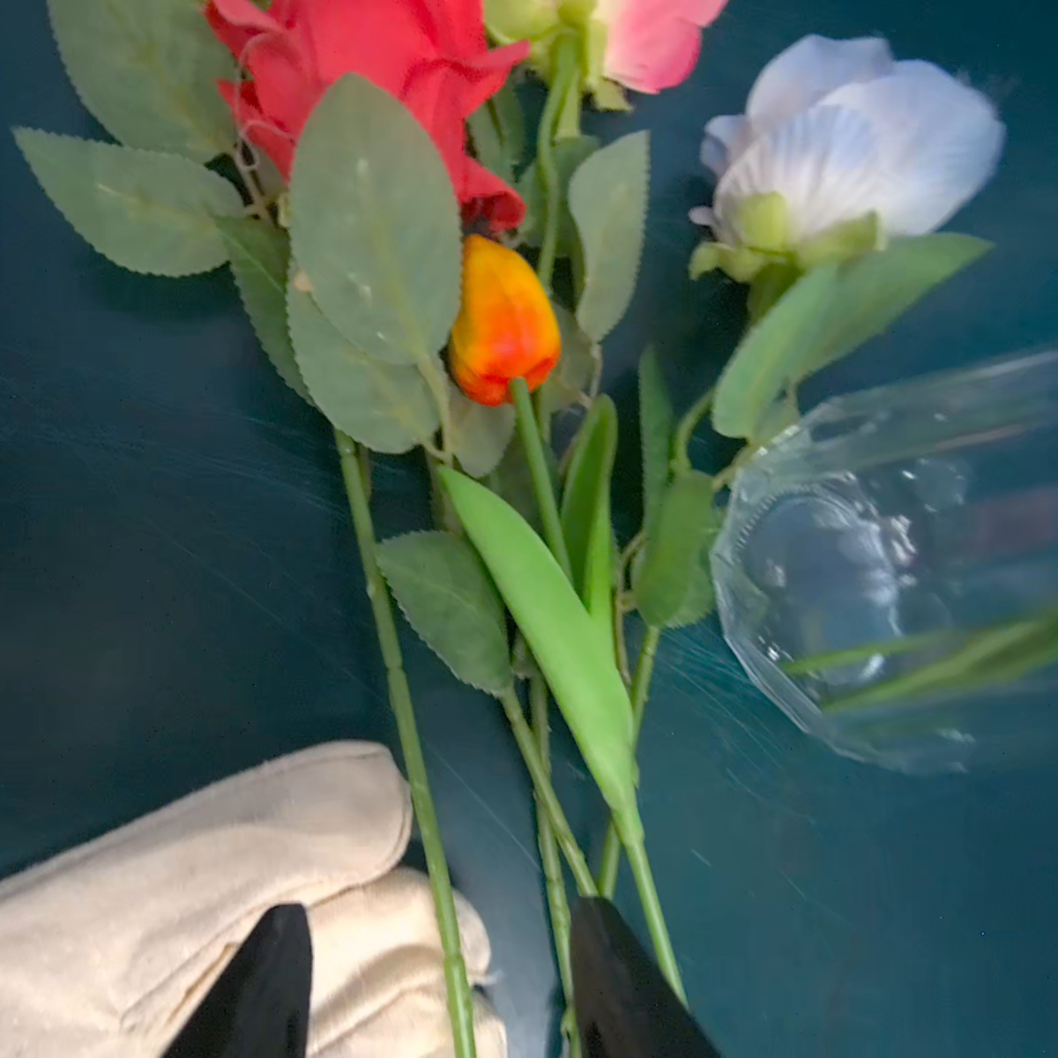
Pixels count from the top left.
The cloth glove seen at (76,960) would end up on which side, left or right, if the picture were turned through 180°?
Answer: right
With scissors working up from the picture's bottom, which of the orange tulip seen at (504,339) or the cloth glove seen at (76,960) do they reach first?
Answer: the cloth glove
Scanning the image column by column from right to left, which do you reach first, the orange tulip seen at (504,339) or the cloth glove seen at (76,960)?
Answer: the orange tulip
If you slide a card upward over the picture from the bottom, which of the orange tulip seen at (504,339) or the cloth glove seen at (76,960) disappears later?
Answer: the orange tulip
